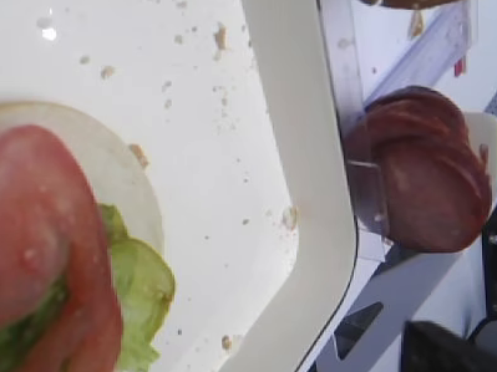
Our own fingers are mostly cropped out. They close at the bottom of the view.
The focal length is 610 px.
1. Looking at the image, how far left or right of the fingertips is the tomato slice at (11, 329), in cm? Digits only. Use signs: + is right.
-3.2
